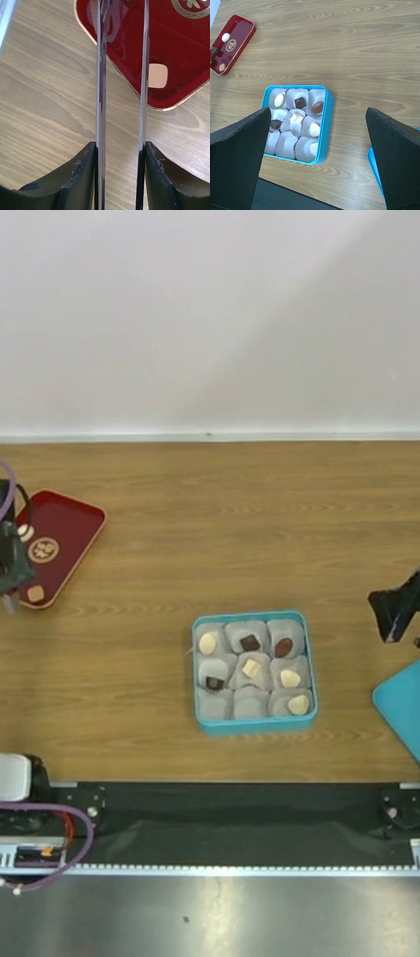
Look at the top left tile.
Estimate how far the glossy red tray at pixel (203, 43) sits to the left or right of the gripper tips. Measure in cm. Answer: From here, 9.6 cm to the right.
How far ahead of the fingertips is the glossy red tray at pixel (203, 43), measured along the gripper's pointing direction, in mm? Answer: About 144 mm.
